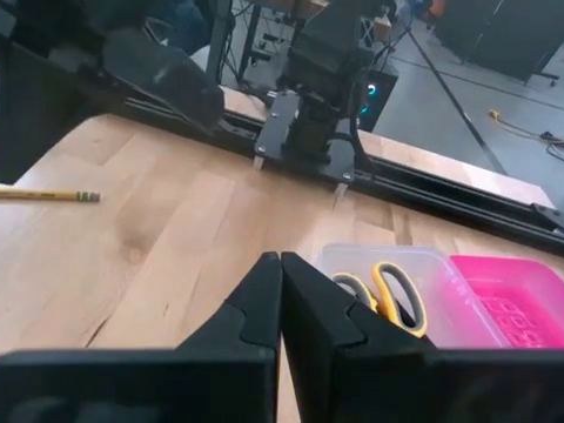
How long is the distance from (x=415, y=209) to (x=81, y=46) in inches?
16.54

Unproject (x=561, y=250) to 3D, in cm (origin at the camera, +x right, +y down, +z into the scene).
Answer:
(34.4, 4.9, 50.3)

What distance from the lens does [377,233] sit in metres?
0.435

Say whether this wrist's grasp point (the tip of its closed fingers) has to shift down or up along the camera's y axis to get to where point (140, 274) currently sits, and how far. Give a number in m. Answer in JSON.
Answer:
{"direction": "down", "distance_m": 0.033}

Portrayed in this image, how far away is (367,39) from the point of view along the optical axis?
40.2 centimetres

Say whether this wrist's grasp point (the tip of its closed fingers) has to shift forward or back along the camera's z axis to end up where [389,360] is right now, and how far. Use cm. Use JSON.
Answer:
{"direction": "back", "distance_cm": 6.0}

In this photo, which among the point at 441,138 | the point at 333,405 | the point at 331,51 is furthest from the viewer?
the point at 441,138

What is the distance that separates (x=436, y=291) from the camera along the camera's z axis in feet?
1.211

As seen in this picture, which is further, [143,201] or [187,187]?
[187,187]

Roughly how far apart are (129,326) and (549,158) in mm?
3969

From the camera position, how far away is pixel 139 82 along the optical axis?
154 millimetres

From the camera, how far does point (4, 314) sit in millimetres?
241

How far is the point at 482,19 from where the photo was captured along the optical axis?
14.963 feet

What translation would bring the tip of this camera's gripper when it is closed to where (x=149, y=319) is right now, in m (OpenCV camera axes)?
(-0.098, 0.061, 0.163)

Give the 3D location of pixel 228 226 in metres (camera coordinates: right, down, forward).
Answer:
(-0.053, 0.014, 0.374)

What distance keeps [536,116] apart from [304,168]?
15.251 ft

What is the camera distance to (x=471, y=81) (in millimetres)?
4546

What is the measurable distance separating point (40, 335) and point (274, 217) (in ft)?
0.778

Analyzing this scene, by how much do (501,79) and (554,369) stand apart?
547.3cm

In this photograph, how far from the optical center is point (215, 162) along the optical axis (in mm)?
450

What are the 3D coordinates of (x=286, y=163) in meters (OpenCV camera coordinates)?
(0.004, -0.057, 0.455)

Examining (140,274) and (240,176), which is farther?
(240,176)

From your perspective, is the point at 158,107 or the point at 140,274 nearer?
the point at 140,274

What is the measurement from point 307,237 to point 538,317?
243 mm

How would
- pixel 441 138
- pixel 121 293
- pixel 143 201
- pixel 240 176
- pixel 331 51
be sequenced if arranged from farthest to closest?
1. pixel 441 138
2. pixel 240 176
3. pixel 331 51
4. pixel 143 201
5. pixel 121 293

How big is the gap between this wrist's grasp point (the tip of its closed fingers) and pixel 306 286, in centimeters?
2.7

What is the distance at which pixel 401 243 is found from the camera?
43.3 centimetres
